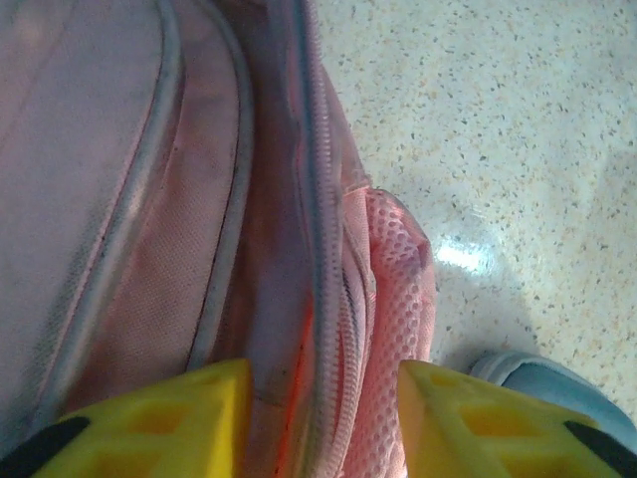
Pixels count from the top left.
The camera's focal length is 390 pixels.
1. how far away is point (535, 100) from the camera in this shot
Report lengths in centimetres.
23.4
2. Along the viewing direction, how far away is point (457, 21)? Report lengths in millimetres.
228
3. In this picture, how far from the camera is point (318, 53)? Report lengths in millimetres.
98
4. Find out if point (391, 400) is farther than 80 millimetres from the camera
Yes.
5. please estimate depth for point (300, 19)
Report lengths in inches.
3.9
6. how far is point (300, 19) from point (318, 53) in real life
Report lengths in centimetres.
1.1
